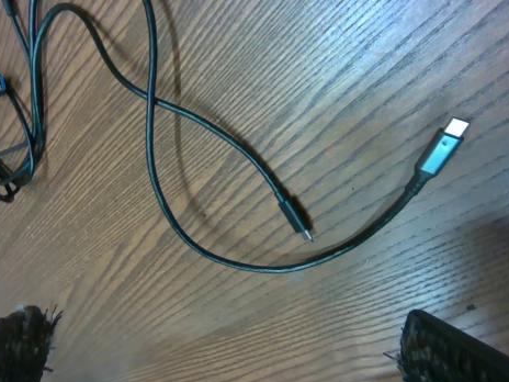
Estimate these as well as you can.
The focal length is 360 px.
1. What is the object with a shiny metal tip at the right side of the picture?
A cable connector
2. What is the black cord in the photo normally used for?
Charging or connecting devices
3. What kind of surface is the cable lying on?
A brown wood-grain surface
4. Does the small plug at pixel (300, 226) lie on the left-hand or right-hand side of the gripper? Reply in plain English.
For alignment with the small plug at pixel (300, 226), the direction of travel is right.
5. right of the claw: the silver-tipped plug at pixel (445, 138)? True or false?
True.
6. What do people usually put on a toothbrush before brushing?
Toothpaste
